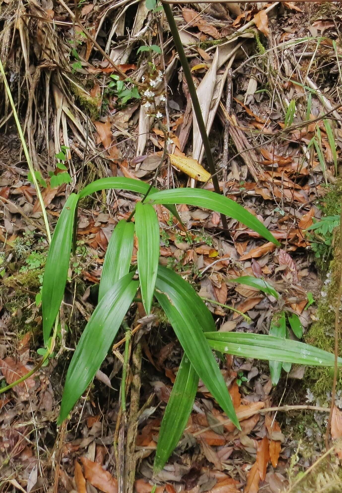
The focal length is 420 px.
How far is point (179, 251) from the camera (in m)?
0.91
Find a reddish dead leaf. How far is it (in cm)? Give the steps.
Pixel: (273, 443)
Edges: (269, 414), (276, 467)
Apparent span = √((276 − 269)² + (467 − 414)²) = 53 px
True span ≈ 9.3 cm
Depth = focal length × true span ÷ apparent span = 420 × 9.3 ÷ 53 = 73.7 cm
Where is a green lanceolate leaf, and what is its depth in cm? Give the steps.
Pixel: (182, 382)
Edges: (161, 468), (195, 292)
Apparent span = √((195 − 161)² + (468 − 292)²) = 179 px
True span ≈ 25.2 cm
Depth = focal length × true span ÷ apparent span = 420 × 25.2 ÷ 179 = 59.1 cm
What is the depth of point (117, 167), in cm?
101.9
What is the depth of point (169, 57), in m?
1.05
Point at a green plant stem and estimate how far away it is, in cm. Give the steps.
Pixel: (125, 365)
Edges: (123, 411), (126, 323)
Apparent span = √((126 − 123)² + (411 − 323)²) = 88 px
True span ≈ 13.4 cm
Depth = focal length × true span ÷ apparent span = 420 × 13.4 ÷ 88 = 64.0 cm
